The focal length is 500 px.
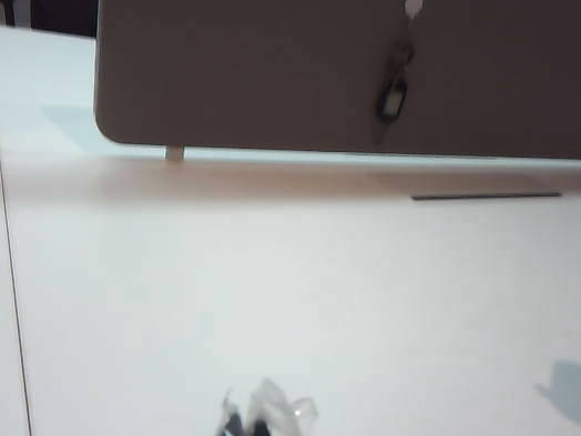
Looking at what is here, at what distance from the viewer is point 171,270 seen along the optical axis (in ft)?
1.462

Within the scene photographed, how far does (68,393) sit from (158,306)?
103 mm

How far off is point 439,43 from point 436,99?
0.291ft

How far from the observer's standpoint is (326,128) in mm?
750

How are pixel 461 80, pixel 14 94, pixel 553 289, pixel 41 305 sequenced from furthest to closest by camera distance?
pixel 461 80 > pixel 14 94 > pixel 553 289 > pixel 41 305

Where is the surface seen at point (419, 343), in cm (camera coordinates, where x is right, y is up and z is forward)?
(11.1, -10.8, 42.9)

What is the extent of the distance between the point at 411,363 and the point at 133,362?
21.4 centimetres

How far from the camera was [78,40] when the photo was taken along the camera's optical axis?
116.7 cm

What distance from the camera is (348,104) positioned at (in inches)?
29.42

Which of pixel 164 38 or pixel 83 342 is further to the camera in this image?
pixel 164 38

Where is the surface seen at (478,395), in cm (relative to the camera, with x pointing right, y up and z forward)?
(14.5, -13.7, 38.5)

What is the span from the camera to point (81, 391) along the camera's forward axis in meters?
0.309

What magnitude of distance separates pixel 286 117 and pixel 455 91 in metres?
0.308

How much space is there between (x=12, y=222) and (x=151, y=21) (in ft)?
0.862

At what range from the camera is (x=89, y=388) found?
0.312 m

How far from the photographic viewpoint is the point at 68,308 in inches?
14.67

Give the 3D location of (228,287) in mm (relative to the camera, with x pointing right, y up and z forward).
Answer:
(-54, -61, 440)

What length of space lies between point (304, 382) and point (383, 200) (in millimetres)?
396

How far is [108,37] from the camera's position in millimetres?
554

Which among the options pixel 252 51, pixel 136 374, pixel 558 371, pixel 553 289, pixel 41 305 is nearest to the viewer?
pixel 136 374

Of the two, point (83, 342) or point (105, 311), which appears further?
point (105, 311)

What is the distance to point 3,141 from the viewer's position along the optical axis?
1.991ft

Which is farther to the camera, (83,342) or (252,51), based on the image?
(252,51)
